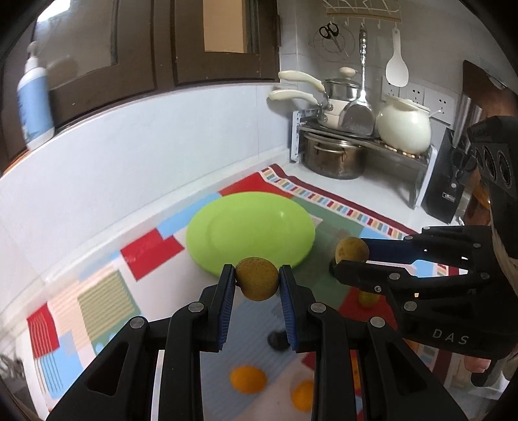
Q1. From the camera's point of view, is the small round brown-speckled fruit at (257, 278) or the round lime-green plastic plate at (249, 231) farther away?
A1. Looks like the round lime-green plastic plate.

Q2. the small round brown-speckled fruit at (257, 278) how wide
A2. Just about 24 mm.

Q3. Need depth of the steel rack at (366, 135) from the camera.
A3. About 422 mm.

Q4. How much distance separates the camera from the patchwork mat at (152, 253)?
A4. 309 mm, roughly.

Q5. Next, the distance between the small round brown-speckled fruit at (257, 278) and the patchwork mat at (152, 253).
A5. About 274 mm apart.

